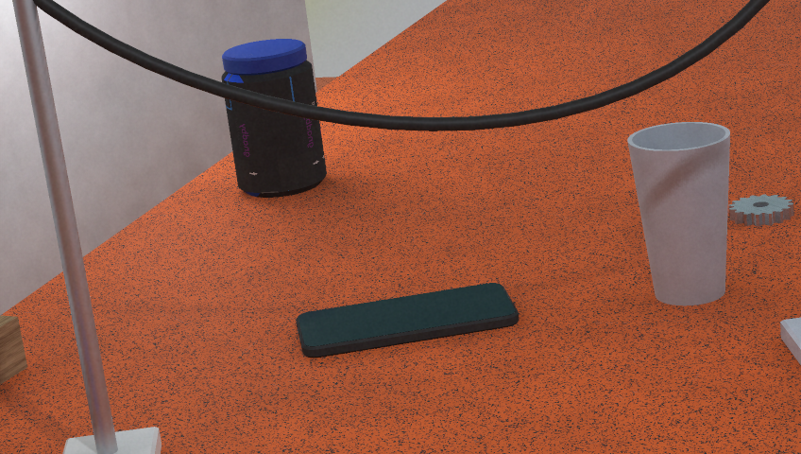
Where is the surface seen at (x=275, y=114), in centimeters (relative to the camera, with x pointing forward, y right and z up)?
(152.4, -10.6, 9.5)

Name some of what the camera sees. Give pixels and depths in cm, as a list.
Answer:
- cup (684, 207): 117.0 cm
- jar (270, 136): 153.0 cm

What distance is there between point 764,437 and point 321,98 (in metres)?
0.955

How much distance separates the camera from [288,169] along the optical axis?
154.0cm

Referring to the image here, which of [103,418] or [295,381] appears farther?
[295,381]

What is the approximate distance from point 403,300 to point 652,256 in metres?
0.176

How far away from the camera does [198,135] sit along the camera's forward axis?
2.236 m

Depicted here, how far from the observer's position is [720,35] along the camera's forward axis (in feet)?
3.258

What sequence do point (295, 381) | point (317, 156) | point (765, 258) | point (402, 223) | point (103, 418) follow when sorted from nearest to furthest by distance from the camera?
point (103, 418) → point (295, 381) → point (765, 258) → point (402, 223) → point (317, 156)

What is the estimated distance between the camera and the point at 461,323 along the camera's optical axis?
1195mm

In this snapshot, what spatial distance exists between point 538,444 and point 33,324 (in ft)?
1.502

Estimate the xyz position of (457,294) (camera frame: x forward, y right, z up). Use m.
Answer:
(1.247, 0.040, -0.047)

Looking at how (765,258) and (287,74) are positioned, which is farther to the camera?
(287,74)

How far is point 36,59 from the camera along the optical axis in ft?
3.185

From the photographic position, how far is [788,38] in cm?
188.3

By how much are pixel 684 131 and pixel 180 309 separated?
385 millimetres

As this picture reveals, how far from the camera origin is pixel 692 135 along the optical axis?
3.983 feet

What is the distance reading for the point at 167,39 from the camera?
7.088 ft
